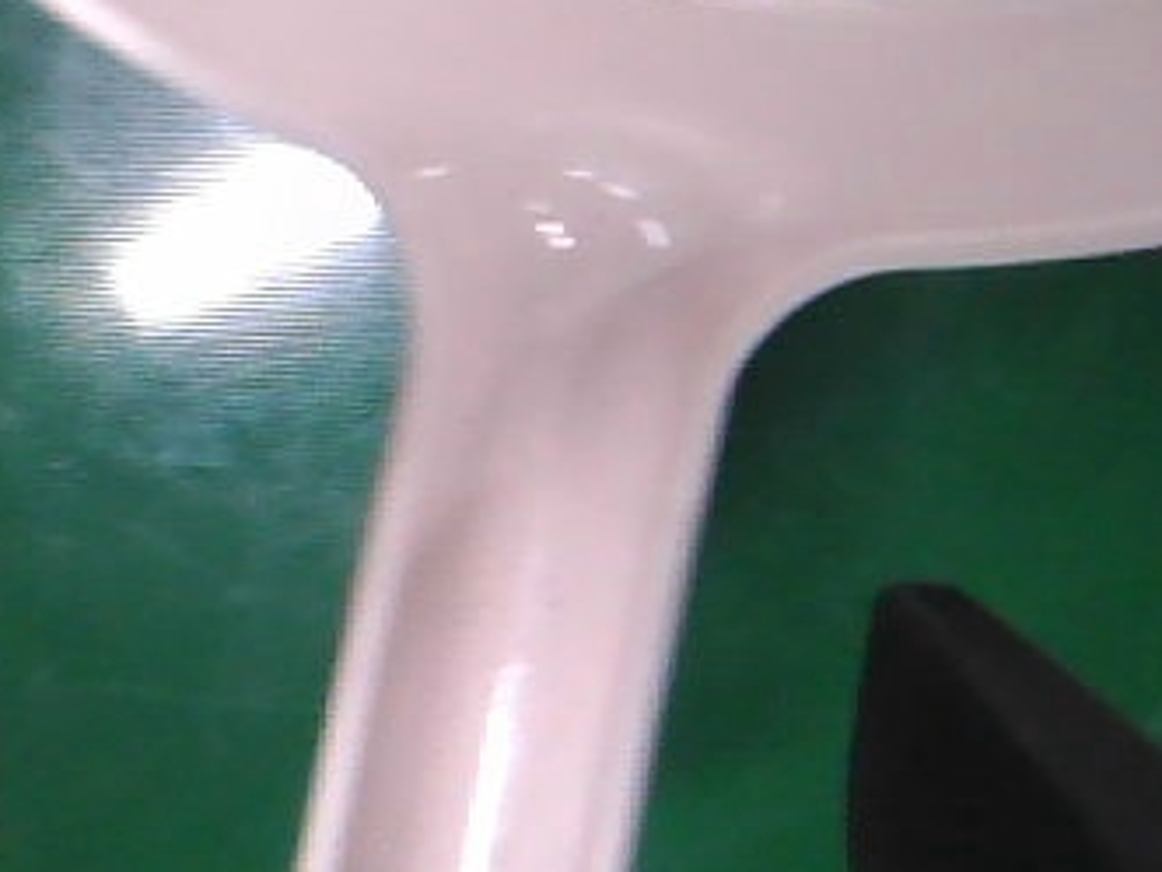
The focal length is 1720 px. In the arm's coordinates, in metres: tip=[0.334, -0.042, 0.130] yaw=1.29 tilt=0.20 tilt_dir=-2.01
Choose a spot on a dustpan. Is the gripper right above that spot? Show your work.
Dustpan: at (516, 698)
Where the gripper would land: (502, 482)
Error right in the image ≈ 0.003 m
Error up in the image ≈ -0.020 m
Image right, in the arm's axes = (cos(yaw), sin(yaw)) = (cos(1.29), sin(1.29)) = (0.277, 0.961)
Image up, in the arm's axes = (-sin(yaw), cos(yaw)) = (-0.961, 0.277)
Move = error right × image right + error up × image up = 0.003 × (0.277, 0.961) + (-0.020) × (-0.961, 0.277) = (0.020, -0.003) m
New position = tip + move = (0.334, -0.042) + (0.020, -0.003) = (0.354, -0.045) m
Length of the move = √(0.020² + (-0.003)²) = 0.02022 m
Lined up (within 0.02 m)? 0.02022 ≥ 0.02, so no
